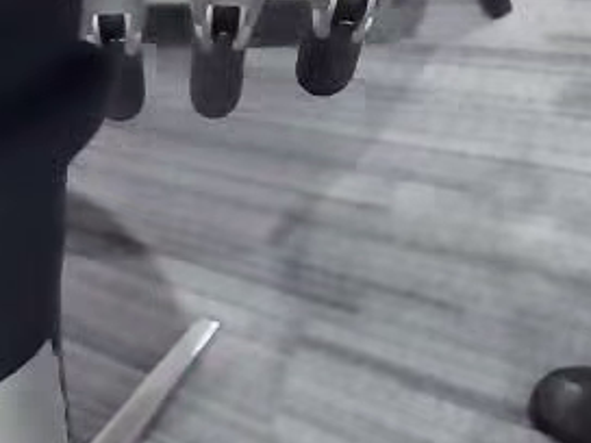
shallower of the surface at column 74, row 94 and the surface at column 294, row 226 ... the surface at column 74, row 94
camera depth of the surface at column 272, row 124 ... 27.0 inches
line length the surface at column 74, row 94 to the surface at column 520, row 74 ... 24.7 inches
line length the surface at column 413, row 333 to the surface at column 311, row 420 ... 4.7 inches
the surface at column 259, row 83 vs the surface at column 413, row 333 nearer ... the surface at column 413, row 333
